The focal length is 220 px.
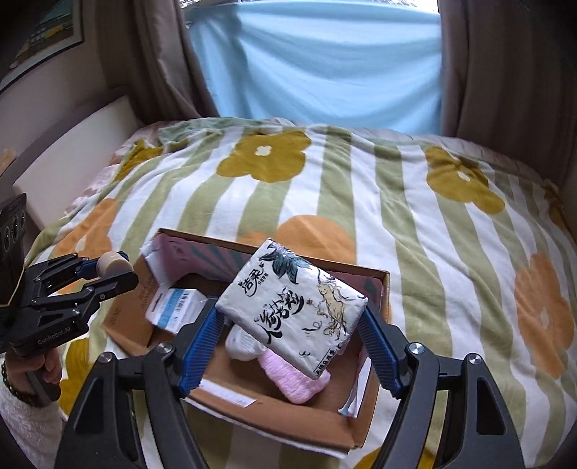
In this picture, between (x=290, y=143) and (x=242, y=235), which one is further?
(x=290, y=143)

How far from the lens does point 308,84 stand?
0.738 meters

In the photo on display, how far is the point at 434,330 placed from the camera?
9.09 inches

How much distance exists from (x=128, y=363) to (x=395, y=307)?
0.293 metres

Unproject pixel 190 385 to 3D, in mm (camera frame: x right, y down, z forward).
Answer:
(-36, 52, 64)

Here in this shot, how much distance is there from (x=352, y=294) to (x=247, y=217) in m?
0.325

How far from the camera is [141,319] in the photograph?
0.828ft

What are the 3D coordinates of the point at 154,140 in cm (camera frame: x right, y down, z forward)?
(-52.7, -41.4, 68.4)

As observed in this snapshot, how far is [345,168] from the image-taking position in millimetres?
488

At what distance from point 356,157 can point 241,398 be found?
0.557 m

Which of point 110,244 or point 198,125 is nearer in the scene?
point 110,244

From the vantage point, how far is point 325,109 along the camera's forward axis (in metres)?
0.801

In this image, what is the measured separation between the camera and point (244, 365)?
241 millimetres

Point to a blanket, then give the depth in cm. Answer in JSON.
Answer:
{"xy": [360, 201], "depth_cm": 41.4}

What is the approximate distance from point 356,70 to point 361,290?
0.892 metres

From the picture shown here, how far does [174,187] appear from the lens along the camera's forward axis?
0.458 metres

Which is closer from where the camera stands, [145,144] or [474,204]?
[474,204]

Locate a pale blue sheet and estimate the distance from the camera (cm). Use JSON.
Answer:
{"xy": [324, 65], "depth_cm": 66.6}

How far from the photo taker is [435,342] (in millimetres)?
219
